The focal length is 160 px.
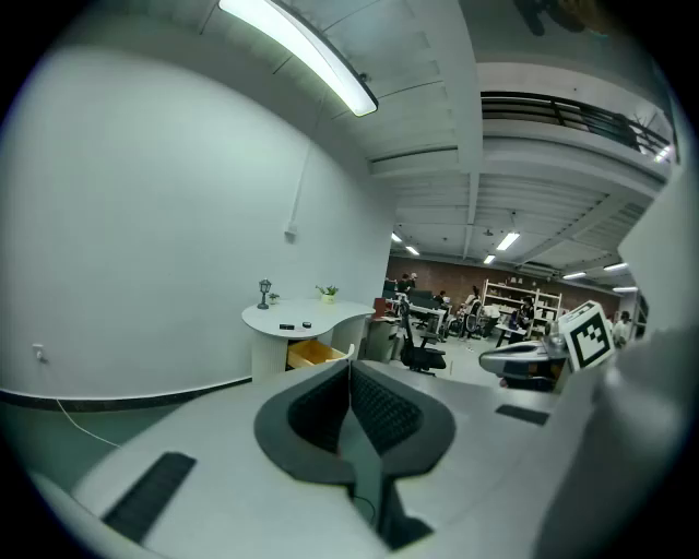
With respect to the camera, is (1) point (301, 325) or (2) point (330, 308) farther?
(2) point (330, 308)

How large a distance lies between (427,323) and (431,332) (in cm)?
37.7

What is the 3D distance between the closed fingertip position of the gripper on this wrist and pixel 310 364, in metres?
0.77

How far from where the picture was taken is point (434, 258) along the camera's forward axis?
501.7cm

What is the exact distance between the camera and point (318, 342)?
1026mm

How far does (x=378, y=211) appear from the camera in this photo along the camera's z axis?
2.38m

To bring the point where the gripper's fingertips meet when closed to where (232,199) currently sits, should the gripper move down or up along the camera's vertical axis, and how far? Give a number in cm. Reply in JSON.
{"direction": "up", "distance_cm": 59.7}

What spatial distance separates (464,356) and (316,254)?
3562mm

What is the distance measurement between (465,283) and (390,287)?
2744mm

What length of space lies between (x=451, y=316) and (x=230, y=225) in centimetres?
583.4

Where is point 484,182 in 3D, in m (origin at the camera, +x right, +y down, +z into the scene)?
(1.941, -1.385, 1.752)

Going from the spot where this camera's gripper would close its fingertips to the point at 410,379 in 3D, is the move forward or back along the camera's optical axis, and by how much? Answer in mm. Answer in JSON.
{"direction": "back", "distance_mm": 32}

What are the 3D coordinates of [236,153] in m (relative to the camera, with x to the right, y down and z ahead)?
(-0.773, -0.875, 0.840)

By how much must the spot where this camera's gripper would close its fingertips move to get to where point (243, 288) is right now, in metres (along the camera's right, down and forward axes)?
(-0.781, 0.015, 0.978)

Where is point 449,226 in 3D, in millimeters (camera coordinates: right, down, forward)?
(2407, -1267, 3469)

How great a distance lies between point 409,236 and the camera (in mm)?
4687

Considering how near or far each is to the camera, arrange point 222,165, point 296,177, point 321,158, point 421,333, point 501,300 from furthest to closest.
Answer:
point 501,300
point 421,333
point 321,158
point 296,177
point 222,165

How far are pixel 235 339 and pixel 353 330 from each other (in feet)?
3.37

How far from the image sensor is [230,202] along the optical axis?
912 mm

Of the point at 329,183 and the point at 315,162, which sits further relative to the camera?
the point at 329,183

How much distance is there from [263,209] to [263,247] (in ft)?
0.95

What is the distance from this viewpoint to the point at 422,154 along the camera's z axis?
1.64 m

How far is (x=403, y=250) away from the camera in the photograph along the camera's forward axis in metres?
4.93

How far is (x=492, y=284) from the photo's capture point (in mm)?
4419

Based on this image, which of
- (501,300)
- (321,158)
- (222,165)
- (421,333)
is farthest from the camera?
(501,300)

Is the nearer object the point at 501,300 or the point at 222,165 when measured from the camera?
the point at 222,165

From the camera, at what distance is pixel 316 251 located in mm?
1587
